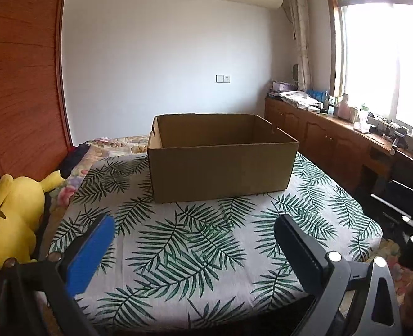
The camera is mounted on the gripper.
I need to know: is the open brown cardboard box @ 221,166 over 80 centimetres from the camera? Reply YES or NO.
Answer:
NO.
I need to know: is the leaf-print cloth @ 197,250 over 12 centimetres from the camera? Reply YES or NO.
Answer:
YES.
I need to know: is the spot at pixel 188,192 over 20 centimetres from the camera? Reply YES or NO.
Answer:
YES.
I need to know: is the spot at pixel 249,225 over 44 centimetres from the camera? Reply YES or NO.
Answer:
NO.
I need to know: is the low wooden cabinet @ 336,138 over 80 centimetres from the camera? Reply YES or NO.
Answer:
YES.
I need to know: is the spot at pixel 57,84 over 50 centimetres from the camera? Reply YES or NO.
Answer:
YES.
